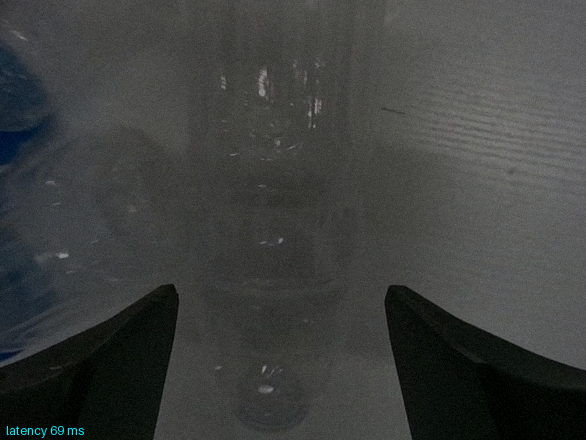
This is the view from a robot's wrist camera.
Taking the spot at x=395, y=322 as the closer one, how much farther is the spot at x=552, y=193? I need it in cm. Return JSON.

{"answer_cm": 4.1}

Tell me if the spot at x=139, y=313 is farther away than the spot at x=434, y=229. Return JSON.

{"answer": false}

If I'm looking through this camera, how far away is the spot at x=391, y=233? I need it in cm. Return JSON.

{"answer_cm": 19.1}

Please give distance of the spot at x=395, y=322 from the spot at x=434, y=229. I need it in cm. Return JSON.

{"answer_cm": 6.6}

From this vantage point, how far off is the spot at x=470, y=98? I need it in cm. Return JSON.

{"answer_cm": 17.4}

